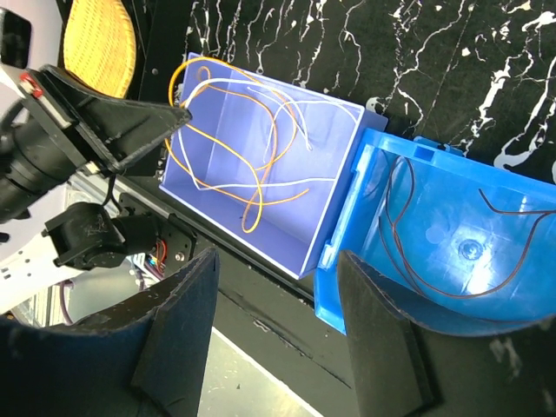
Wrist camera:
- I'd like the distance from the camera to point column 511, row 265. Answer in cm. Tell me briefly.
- Point column 511, row 265 appears at a camera distance of 28.7 cm.
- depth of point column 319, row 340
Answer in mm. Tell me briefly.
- The camera sees point column 319, row 340 at a depth of 403 mm.
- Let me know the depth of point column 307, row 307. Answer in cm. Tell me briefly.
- Point column 307, row 307 appears at a camera distance of 40.9 cm.
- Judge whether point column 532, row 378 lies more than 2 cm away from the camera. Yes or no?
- Yes
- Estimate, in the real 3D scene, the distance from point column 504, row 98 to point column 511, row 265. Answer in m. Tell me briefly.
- Point column 504, row 98 and point column 511, row 265 are 0.141 m apart.
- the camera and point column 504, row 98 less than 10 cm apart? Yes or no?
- No
